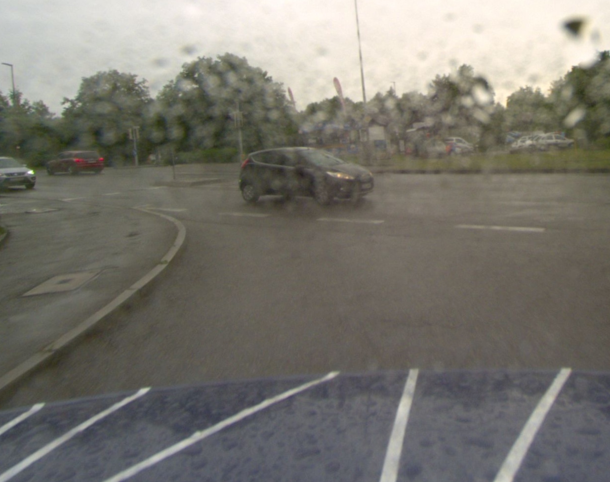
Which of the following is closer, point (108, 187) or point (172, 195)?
point (172, 195)

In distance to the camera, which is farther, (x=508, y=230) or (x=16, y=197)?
(x=16, y=197)

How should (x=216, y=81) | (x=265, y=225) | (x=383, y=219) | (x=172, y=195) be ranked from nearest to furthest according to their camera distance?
(x=383, y=219) → (x=265, y=225) → (x=172, y=195) → (x=216, y=81)

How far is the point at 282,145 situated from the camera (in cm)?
6662

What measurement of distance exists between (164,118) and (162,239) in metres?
54.7

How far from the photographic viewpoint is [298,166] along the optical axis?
13.1 m

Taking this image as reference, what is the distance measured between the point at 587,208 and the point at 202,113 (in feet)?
164

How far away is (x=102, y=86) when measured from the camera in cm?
6450

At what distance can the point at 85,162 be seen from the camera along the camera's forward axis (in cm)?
3399

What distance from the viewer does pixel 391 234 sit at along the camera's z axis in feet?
26.0

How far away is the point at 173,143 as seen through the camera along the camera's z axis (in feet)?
197

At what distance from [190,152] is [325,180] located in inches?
1762

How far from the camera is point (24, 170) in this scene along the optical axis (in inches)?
940

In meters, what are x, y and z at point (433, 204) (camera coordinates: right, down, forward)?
(3.27, -0.85, 11.15)

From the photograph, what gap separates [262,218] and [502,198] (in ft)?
20.0

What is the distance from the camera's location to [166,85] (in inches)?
2151

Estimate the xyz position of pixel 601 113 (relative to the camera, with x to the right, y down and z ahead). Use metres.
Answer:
(24.46, -10.00, 31.71)

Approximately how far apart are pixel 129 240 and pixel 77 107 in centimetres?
5472

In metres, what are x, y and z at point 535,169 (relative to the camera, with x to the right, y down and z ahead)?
(9.91, -2.87, 17.65)

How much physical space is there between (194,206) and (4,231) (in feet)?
13.0

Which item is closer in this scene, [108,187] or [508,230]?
[508,230]

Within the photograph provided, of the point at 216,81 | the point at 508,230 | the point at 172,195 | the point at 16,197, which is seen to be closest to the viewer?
the point at 508,230

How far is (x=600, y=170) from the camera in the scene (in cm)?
1497
